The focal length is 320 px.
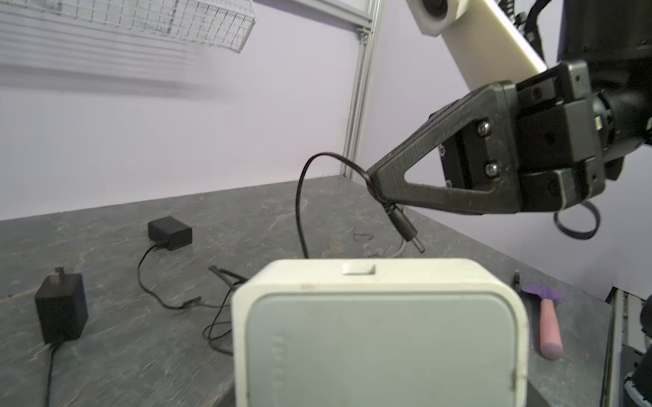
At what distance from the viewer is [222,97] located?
0.69 metres

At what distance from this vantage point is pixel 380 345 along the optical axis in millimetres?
71

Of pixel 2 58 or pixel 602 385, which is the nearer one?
pixel 602 385

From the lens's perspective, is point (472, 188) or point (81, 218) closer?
point (472, 188)

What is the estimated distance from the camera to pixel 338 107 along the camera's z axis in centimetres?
91.9

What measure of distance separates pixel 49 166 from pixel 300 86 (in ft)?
1.59

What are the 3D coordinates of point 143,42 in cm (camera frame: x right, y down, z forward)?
(-28.9, -24.4, 58.5)

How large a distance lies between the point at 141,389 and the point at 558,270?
2.443 ft

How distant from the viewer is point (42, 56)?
51.6cm

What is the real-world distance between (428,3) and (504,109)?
0.07 meters

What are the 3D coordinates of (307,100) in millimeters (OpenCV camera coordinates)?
(-39, -240, 837)

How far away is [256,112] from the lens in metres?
0.75

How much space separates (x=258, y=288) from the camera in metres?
0.08

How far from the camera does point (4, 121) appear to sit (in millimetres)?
509

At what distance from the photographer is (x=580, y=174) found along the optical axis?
5.55 inches

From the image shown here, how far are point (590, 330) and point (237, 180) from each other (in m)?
0.72

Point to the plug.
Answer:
(406, 230)

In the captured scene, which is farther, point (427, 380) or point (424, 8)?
point (424, 8)
